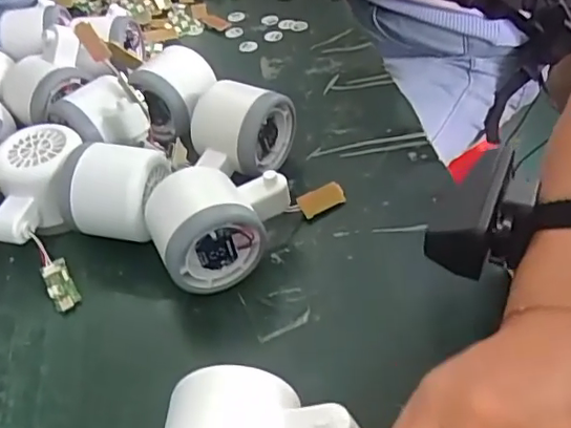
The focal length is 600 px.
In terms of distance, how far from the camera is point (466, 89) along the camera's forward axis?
75.7 centimetres

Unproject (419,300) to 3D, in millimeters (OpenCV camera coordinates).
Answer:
(75, 49, 341)

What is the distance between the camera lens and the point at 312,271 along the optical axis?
36.0 cm

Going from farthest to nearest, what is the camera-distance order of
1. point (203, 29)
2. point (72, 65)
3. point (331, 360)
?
point (203, 29) → point (72, 65) → point (331, 360)

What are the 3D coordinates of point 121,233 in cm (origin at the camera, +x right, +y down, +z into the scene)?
(-10.3, 1.2, 37.1)

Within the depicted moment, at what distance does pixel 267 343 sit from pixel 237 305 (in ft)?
0.100

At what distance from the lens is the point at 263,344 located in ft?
1.078

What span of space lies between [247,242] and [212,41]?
28.7 cm

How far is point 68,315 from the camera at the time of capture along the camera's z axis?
350 millimetres

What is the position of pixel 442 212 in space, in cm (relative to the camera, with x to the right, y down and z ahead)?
(9.9, -0.1, 38.5)

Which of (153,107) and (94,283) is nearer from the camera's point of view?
(94,283)

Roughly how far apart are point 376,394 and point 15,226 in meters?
0.232

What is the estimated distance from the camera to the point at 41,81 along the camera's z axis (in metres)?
0.427

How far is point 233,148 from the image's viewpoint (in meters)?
0.392

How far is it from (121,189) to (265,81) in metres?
0.200

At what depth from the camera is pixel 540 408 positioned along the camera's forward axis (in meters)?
0.200

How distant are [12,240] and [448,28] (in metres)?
0.592

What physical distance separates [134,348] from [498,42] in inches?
24.67

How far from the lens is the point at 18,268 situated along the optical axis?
0.378 metres

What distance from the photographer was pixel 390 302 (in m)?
0.341

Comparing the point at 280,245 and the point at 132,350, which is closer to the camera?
the point at 132,350

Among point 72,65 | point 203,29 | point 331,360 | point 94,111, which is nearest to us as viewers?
point 331,360

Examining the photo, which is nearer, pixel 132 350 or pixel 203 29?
pixel 132 350
